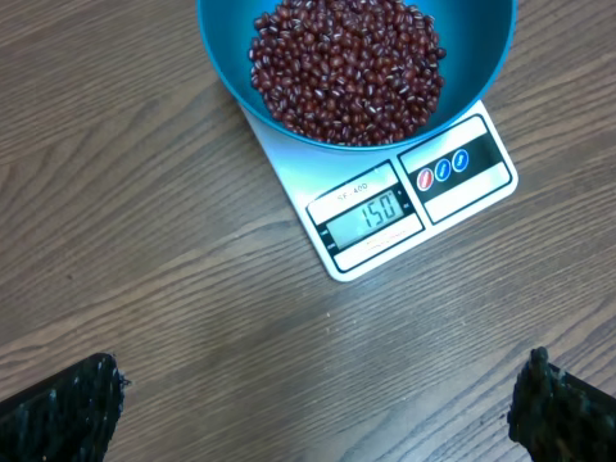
From the camera, how far is point (489, 64)?
Answer: Estimated at 22.3 centimeters.
From the camera, how far is point (558, 105)?
Answer: Estimated at 31.1 centimeters.
From the camera, how far is point (36, 107)?
Answer: Estimated at 32.3 centimeters.
From the camera, how far is point (461, 153)?
Answer: Estimated at 28.9 centimeters.
From the camera, how far is point (410, 361)?
Answer: Estimated at 29.6 centimeters.
